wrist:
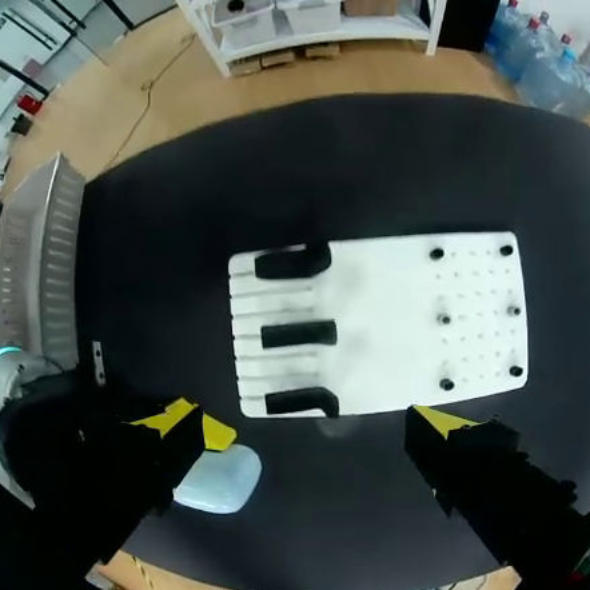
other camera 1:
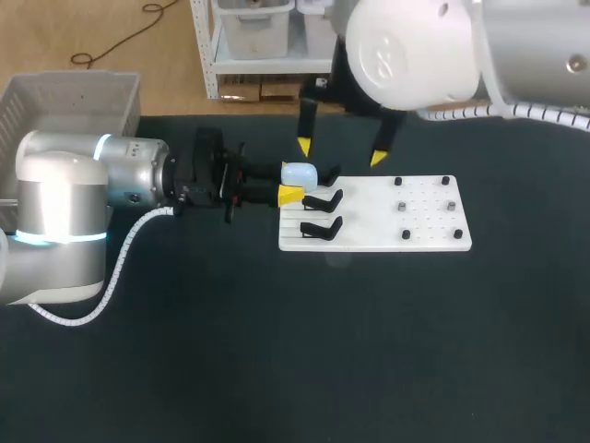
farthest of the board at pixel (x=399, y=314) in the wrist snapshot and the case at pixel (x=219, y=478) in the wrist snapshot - The board
